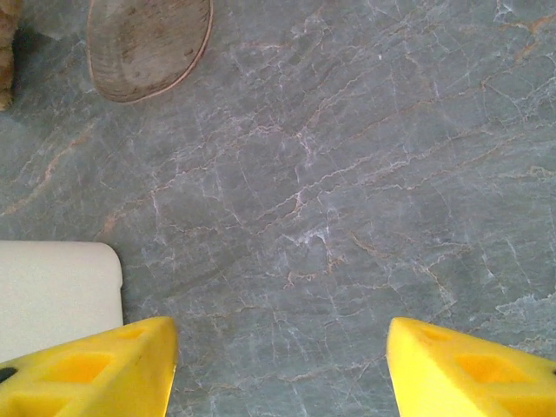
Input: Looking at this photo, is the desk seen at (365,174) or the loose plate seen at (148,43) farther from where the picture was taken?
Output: The loose plate.
